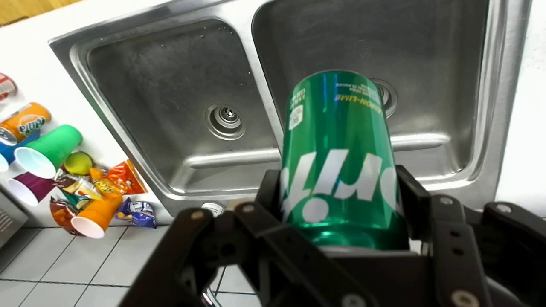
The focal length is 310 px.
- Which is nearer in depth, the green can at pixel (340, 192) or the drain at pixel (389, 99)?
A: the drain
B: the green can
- B
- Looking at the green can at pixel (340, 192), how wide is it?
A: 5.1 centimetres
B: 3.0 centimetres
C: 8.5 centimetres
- A
